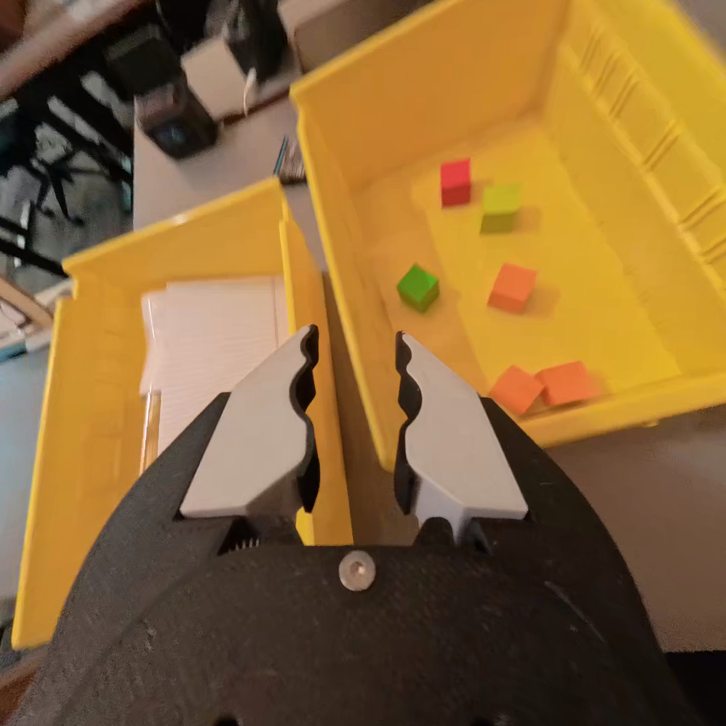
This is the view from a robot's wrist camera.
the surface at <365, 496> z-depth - 0.253 meters.
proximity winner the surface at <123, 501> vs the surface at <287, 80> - The surface at <123, 501>.
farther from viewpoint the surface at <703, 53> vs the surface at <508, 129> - The surface at <508, 129>.
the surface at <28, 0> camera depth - 1.316 meters.
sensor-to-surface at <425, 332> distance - 0.266 meters.
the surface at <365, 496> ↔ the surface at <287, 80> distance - 0.497 meters.
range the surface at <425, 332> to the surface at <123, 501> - 0.234 meters.
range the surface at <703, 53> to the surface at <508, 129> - 0.151 meters.
